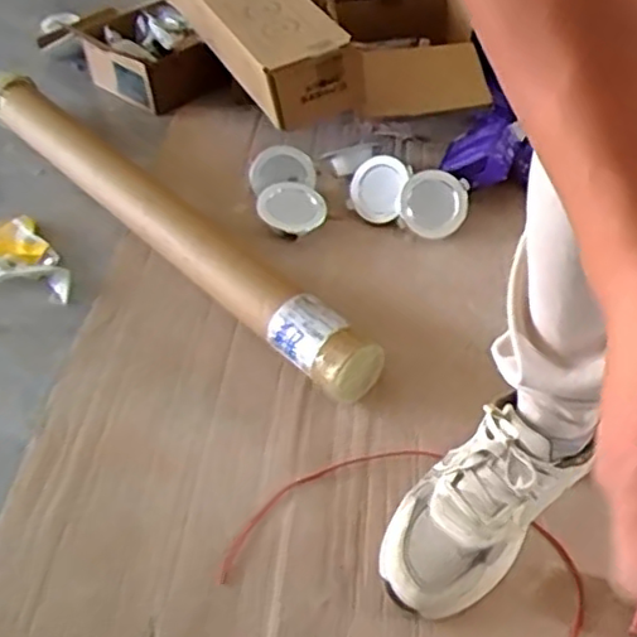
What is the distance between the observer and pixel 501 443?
0.666 meters

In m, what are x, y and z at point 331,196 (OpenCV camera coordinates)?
(0.019, -0.175, 1.092)

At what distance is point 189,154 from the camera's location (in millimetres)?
1234

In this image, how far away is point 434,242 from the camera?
1.017 m

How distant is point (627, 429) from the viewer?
0.267 metres

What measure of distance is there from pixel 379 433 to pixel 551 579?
0.747 ft

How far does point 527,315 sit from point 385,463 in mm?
244

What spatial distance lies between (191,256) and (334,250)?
19.1 centimetres

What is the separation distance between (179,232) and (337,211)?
0.783 feet

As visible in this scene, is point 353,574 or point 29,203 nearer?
point 353,574

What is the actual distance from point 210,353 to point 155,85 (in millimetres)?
545

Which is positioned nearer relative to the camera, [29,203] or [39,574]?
[39,574]

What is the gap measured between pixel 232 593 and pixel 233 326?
0.337 m

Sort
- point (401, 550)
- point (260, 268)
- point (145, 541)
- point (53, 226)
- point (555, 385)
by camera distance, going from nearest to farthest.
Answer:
1. point (555, 385)
2. point (401, 550)
3. point (145, 541)
4. point (260, 268)
5. point (53, 226)

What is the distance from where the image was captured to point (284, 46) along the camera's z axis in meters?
1.054

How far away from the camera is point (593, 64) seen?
0.307 meters

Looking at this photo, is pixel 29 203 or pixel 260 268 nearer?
pixel 260 268

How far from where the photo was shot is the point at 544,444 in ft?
2.126

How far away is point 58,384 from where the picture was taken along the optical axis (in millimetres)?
885

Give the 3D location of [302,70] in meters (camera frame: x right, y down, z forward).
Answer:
(-0.021, -0.336, 1.034)

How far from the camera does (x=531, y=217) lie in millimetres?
585

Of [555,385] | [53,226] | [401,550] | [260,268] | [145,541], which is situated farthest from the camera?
[53,226]

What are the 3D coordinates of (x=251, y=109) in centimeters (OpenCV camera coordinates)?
(-11.0, -34.9, 128.3)
